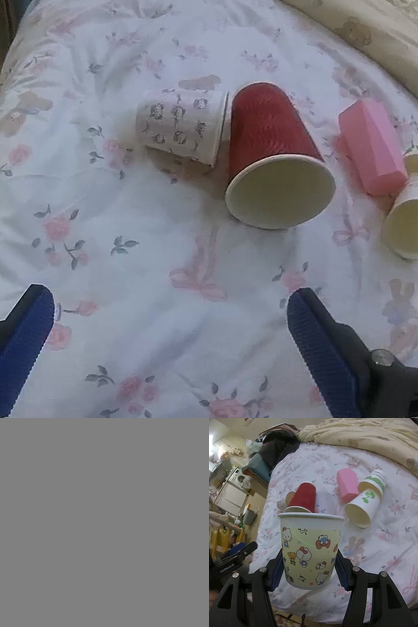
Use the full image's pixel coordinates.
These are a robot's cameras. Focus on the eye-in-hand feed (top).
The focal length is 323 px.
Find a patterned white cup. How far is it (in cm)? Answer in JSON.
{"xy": [183, 125], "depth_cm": 25.3}
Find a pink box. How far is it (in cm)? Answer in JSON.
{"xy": [372, 152], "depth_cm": 28.2}
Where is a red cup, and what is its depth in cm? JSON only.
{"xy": [276, 161], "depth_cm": 20.8}
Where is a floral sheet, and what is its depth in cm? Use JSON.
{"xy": [115, 244], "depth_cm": 24.3}
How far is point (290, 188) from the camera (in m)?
0.232
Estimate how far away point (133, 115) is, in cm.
30.7
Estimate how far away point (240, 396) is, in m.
0.193
